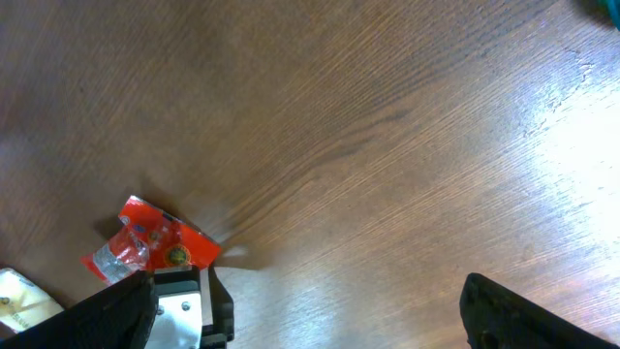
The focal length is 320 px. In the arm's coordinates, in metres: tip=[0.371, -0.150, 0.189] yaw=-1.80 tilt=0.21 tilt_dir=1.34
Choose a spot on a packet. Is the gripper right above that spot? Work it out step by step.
Packet: pixel (156, 242)
Where the gripper would land: (357, 120)
Error right in the image ≈ -0.216 m
Error up in the image ≈ -0.150 m
Image right, in the arm's axes = (cos(yaw), sin(yaw)) = (cos(-1.80), sin(-1.80)) = (-0.227, -0.974)
Image up, in the arm's axes = (-sin(yaw), cos(yaw)) = (0.974, -0.227)
Move = error right · image right + error up · image up = -0.216 · (-0.227, -0.974) + (-0.150) · (0.974, -0.227) = (-0.097, 0.244) m
Target = tip + move = (0.371, -0.150) + (-0.097, 0.244) = (0.274, 0.094) m
Length of the move = √((-0.097)² + 0.244²) = 0.263 m
Lined up (within 0.02 m)? 0.263 ≥ 0.02, so no
